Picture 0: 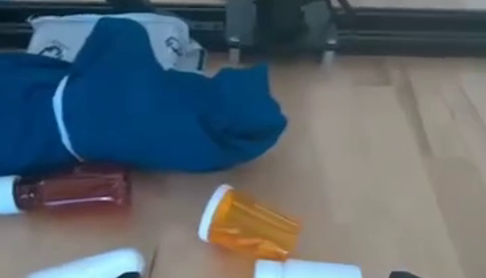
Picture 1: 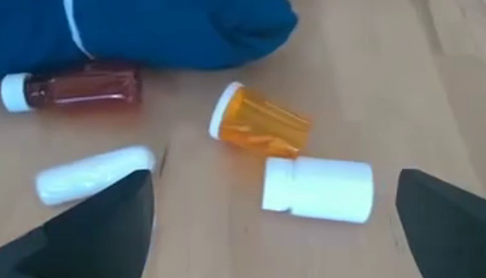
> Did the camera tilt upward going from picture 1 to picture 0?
yes
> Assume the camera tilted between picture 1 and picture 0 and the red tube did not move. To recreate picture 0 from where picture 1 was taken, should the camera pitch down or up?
up
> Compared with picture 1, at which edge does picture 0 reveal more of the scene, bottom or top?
top
